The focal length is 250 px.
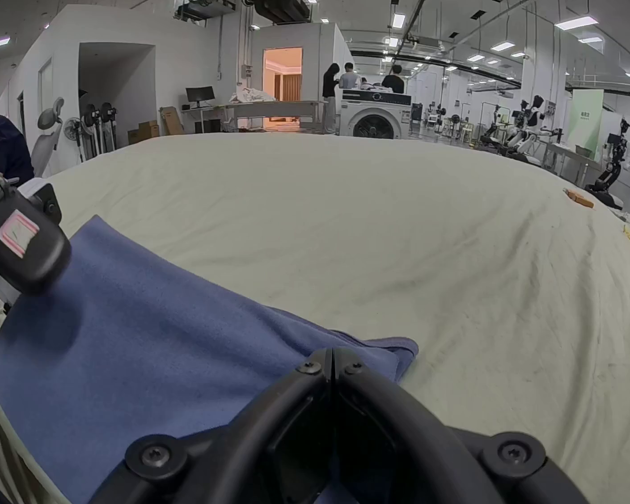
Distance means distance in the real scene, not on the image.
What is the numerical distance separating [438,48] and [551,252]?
9217 mm

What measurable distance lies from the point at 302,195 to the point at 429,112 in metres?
8.171

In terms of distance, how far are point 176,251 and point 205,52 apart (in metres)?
7.445

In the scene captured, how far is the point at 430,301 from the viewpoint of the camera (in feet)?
0.565

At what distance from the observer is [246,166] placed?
487mm

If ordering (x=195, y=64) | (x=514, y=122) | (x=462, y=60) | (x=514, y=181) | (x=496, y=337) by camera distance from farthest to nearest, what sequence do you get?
(x=462, y=60)
(x=195, y=64)
(x=514, y=122)
(x=514, y=181)
(x=496, y=337)

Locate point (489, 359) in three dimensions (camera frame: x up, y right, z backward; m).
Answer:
(-0.069, 0.106, -0.124)

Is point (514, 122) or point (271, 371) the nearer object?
point (271, 371)

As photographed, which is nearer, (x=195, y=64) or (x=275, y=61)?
(x=195, y=64)

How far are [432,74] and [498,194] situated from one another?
8.473m

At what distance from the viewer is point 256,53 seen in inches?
219.19

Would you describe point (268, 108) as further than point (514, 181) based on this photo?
Yes

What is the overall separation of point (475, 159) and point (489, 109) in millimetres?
7942

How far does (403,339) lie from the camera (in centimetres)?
14.5

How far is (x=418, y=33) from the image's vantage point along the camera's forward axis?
563.3 cm

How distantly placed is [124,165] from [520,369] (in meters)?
0.885

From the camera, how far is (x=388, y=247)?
0.773ft

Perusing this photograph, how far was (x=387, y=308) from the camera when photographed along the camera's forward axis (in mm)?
171

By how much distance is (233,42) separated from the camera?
490.8cm

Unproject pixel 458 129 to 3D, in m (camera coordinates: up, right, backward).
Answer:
(3.645, 4.216, -6.152)

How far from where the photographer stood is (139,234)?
25.5 cm

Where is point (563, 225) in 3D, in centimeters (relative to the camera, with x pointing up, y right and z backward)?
(3.9, 39.8, -27.5)

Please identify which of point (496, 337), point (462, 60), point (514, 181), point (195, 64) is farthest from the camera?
point (462, 60)
